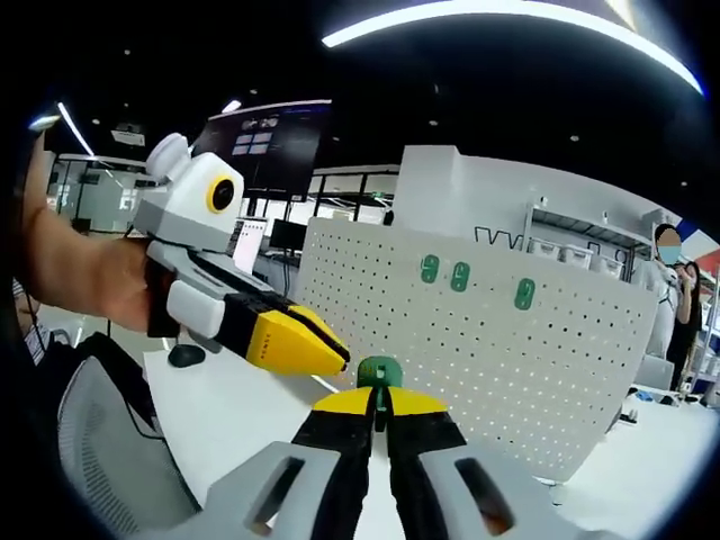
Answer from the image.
What's the difference between how far the spot at pixel (312, 214) is and how far the small green plastic hook assembly at (379, 372) is from the camera? Answer in a sentence.
Answer: Relative to the small green plastic hook assembly at (379, 372), the spot at pixel (312, 214) is further back by 4.664 meters.
Depth estimate for the white table at (236, 411), please. Answer in a sentence.
Answer: Looking through the camera, the white table at (236, 411) is about 0.330 meters away.
distance camera the white perforated mounting plate at (484, 339)
Answer in a sentence.
Answer: From the lens, the white perforated mounting plate at (484, 339) is about 0.321 meters away.
Tell me the distance from the viewpoint to the spot at pixel (232, 132). Answer in a sentence.
Answer: The range from the camera to the spot at pixel (232, 132) is 0.638 meters.
How far is the white perforated mounting plate at (484, 339) from the spot at pixel (479, 412)? Answer in a sentence.
Answer: Measured point to point, the white perforated mounting plate at (484, 339) and the spot at pixel (479, 412) are 0.128 meters apart.
How much distance separates the camera from the spot at pixel (485, 358)? Answer in a sentence.
Answer: The distance between the camera and the spot at pixel (485, 358) comes out to 0.318 meters.
